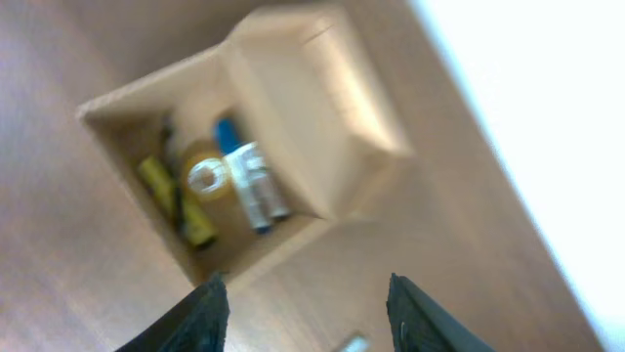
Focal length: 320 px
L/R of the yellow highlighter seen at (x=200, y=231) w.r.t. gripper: left
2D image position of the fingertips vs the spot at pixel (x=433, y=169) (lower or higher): lower
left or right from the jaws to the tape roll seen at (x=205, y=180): left
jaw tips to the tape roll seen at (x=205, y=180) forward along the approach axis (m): 0.264
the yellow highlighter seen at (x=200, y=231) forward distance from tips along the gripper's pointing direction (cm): 22.5
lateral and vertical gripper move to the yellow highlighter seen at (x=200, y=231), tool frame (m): 0.124 to the left; 0.134 down
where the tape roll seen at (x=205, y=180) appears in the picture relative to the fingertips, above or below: above
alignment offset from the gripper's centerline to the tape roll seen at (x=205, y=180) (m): 0.124 to the left; 0.089 down
